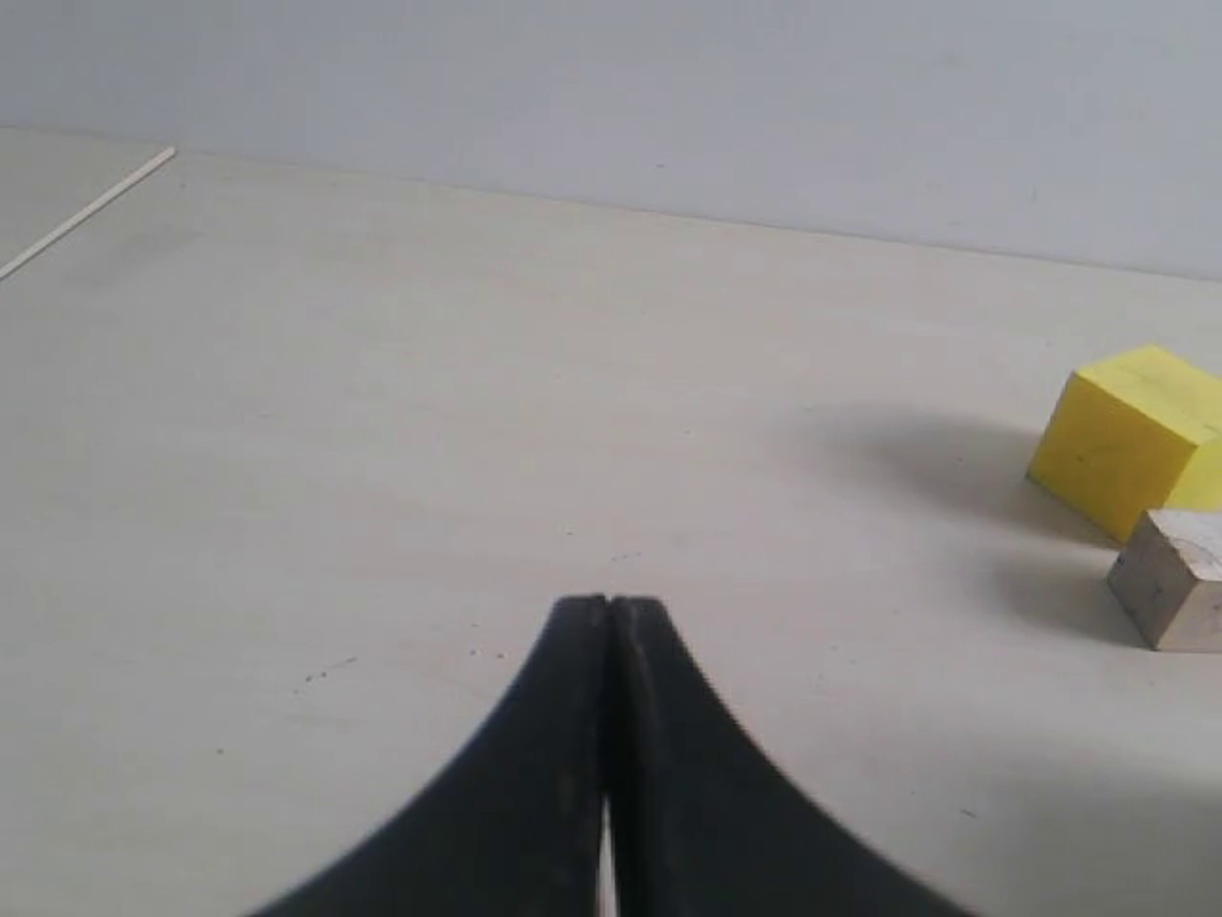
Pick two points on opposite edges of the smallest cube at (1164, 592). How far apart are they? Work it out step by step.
Physical size: about 5.4 cm
Edges: (1164, 509), (1164, 650)
Apparent size = 650 - 509 = 141 px
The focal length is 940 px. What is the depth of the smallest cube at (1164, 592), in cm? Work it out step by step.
Depth = focal length * physical size / apparent size = 940 * 5.4 / 141 = 36.0 cm
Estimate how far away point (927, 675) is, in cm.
34.5
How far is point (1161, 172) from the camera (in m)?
0.612
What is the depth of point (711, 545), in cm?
39.1
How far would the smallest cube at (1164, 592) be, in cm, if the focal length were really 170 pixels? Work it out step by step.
Depth = focal length * physical size / apparent size = 170 * 5.4 / 141 = 6.5 cm
